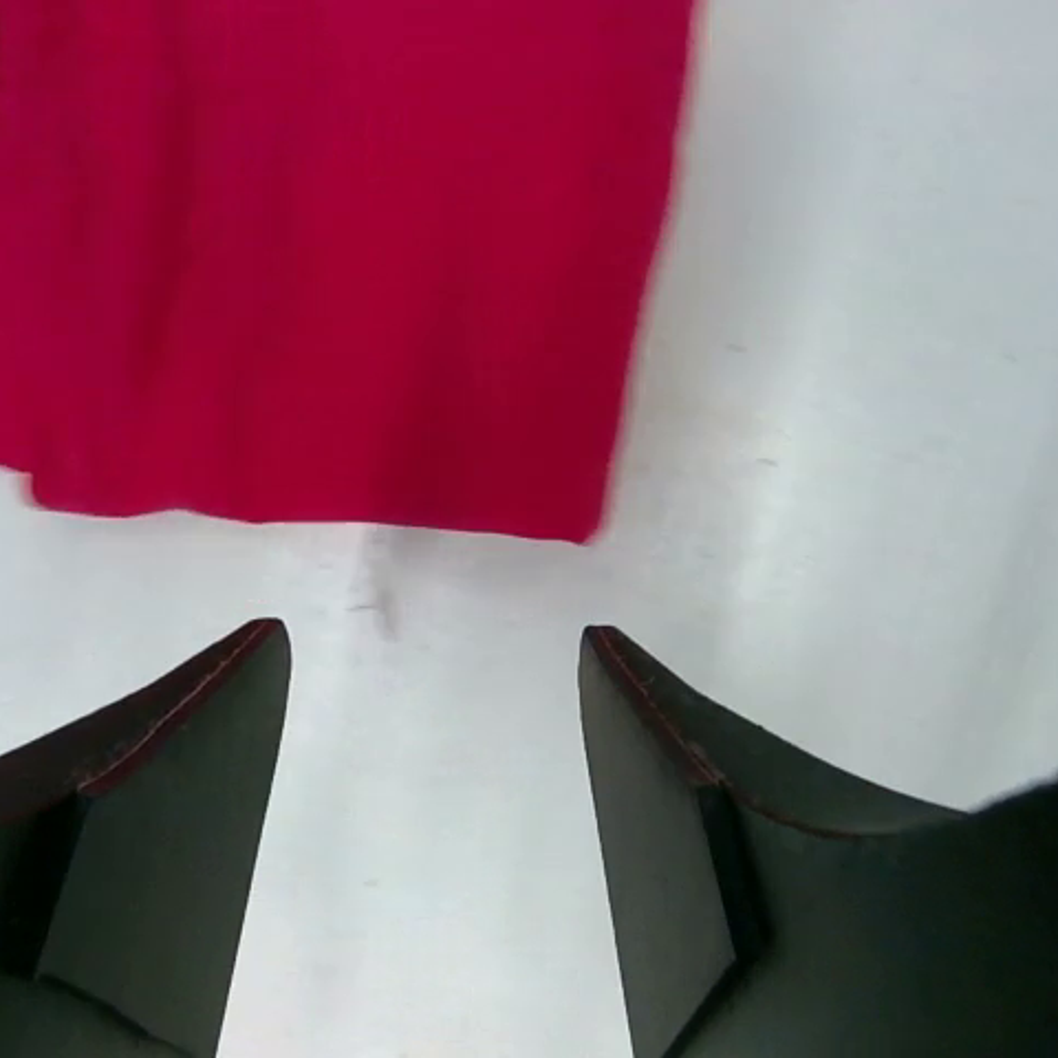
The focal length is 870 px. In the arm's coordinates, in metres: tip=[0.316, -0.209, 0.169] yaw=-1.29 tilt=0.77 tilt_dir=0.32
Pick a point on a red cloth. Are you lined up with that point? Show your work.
Red cloth: at (232, 258)
Going straight down, the gripper lands at: (466, 541)
Offset right in the picture ≈ -0.073 m
Offset up in the picture ≈ 0.092 m
Picture right, in the arm's axes = (cos(yaw), sin(yaw)) = (cos(-1.29), sin(-1.29)) = (0.277, -0.961)
Picture up, in the arm's axes = (-sin(yaw), cos(yaw)) = (0.961, 0.277)
Move = offset right · picture right + offset up · picture up = -0.073 · (0.277, -0.961) + 0.092 · (0.961, 0.277) = (0.068, 0.096) m
Target = tip + move = (0.316, -0.209) + (0.068, 0.096) = (0.384, -0.113) m
Distance to move = √(0.068² + 0.096²) = 0.118 m
Lined up (within 0.02 m)? 0.118 ≥ 0.02, so no
